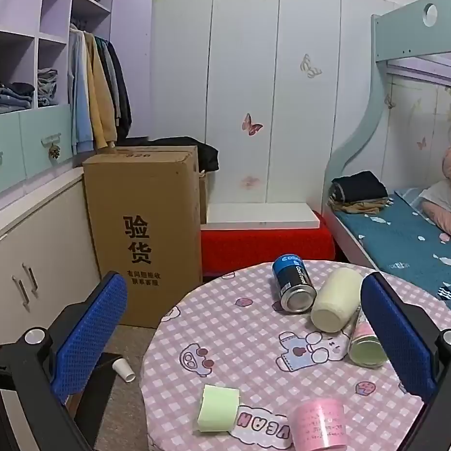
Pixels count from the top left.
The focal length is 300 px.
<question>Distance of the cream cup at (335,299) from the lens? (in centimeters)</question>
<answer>approx. 43.8 cm</answer>
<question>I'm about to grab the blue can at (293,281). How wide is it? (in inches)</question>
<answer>approx. 2.3 in</answer>
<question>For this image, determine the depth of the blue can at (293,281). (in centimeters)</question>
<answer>approx. 49.3 cm</answer>
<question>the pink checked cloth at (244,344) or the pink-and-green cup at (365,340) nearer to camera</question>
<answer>the pink-and-green cup</answer>
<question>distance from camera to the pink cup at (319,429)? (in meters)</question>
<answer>approx. 0.233 m</answer>
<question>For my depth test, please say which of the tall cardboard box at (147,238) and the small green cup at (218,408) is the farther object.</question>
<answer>the tall cardboard box</answer>
